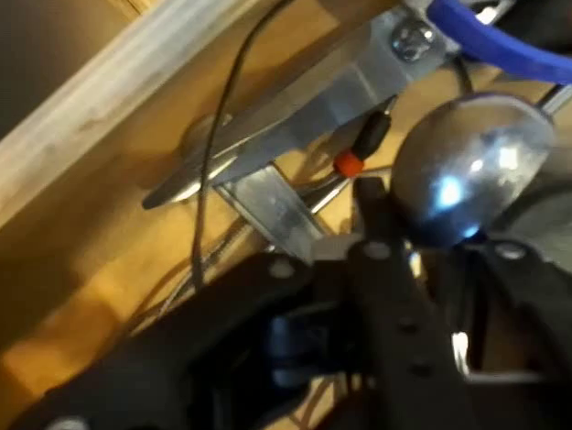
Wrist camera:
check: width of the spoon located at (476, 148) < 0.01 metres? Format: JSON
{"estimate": false}
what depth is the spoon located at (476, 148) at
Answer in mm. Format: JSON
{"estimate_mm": 133}
